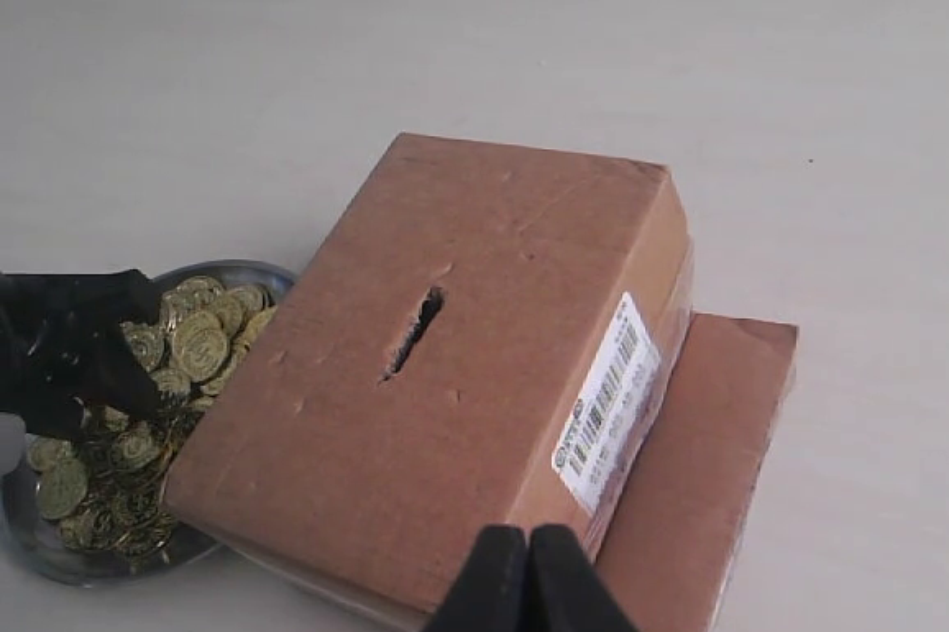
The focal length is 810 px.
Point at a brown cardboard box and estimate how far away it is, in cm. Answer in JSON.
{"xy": [370, 437], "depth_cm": 28.4}
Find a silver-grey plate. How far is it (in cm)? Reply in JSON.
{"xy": [30, 539], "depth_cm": 42.3}
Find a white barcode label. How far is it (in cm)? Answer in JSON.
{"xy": [614, 391], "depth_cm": 30.5}
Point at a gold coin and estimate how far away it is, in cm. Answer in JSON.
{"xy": [63, 486], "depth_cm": 44.0}
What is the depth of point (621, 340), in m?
0.304
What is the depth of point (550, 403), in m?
0.274
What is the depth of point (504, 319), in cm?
29.8
